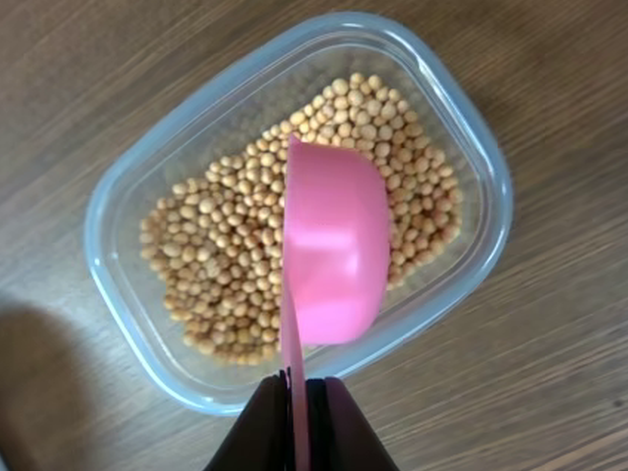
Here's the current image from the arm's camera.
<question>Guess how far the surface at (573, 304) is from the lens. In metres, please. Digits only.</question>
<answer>0.228</answer>
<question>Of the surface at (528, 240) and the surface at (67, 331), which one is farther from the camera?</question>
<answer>surface at (67, 331)</answer>
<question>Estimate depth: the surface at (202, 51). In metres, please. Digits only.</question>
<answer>0.258</answer>
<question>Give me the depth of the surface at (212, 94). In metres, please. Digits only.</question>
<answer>0.182</answer>
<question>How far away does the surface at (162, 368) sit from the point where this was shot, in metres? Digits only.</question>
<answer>0.192</answer>
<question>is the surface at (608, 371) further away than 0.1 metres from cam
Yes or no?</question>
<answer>yes</answer>
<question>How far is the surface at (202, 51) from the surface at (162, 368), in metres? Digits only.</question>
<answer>0.167</answer>
